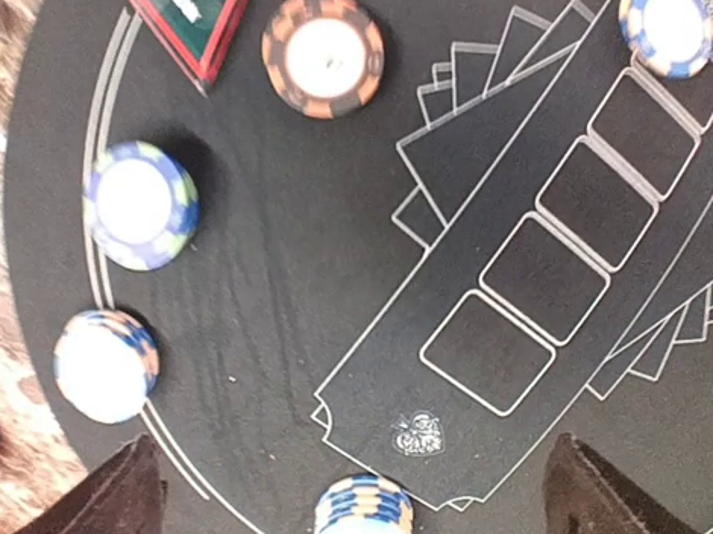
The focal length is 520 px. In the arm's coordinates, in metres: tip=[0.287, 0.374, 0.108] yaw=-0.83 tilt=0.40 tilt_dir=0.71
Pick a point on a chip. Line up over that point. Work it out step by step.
Chip: pixel (322, 40)
Spot straight below the gripper: (352, 342)
Offset right in the image ≈ -0.010 m
Offset up in the image ≈ 0.106 m
Image right, in the arm's axes = (cos(yaw), sin(yaw)) = (cos(-0.83), sin(-0.83)) = (0.675, -0.738)
Image up, in the arm's axes = (-sin(yaw), cos(yaw)) = (0.738, 0.675)
Move = offset right · image right + offset up · image up = -0.010 · (0.675, -0.738) + 0.106 · (0.738, 0.675) = (0.071, 0.079) m
New position = tip + move = (0.287, 0.374) + (0.071, 0.079) = (0.358, 0.453) m
Length of the move = √(0.071² + 0.079²) = 0.106 m
Lined up already (within 0.02 m)? 0.106 ≥ 0.02, so no
